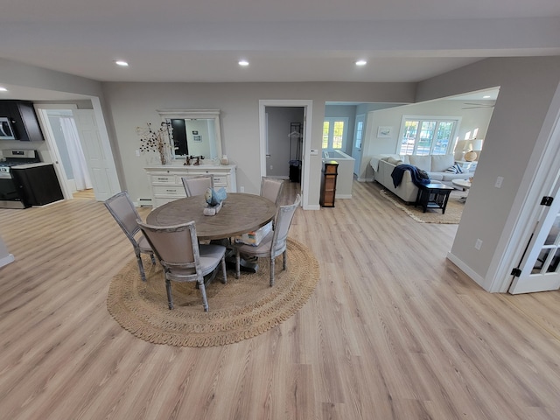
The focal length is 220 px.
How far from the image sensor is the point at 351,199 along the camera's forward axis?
5293mm

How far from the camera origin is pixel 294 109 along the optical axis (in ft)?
21.4

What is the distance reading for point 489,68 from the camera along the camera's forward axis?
2.32 meters

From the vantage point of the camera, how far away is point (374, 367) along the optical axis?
1.57 meters

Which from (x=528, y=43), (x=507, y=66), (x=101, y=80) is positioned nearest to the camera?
(x=528, y=43)

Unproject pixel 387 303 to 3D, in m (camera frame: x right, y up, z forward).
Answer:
(1.03, -0.90, 2.14)

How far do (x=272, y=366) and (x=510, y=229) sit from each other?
2449mm

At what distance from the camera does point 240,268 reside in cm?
256

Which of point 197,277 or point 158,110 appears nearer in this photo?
point 197,277

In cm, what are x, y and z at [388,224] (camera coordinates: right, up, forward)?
(191, -26, 393)

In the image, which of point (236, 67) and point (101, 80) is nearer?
point (236, 67)

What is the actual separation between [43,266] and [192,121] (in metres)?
3.06

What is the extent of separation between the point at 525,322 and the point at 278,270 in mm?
2259

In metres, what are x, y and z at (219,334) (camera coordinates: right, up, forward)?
(-0.49, -1.01, 1.79)

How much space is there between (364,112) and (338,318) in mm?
6514

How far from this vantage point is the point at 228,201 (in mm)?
2729

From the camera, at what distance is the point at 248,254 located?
2.26 meters

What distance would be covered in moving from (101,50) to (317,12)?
1.68 meters

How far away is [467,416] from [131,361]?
86.0 inches

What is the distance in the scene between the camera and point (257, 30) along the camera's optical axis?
1622 millimetres

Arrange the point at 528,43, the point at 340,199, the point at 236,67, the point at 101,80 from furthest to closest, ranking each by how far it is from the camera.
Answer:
the point at 340,199, the point at 101,80, the point at 236,67, the point at 528,43

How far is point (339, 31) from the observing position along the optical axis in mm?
1604

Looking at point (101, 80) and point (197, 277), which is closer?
point (197, 277)
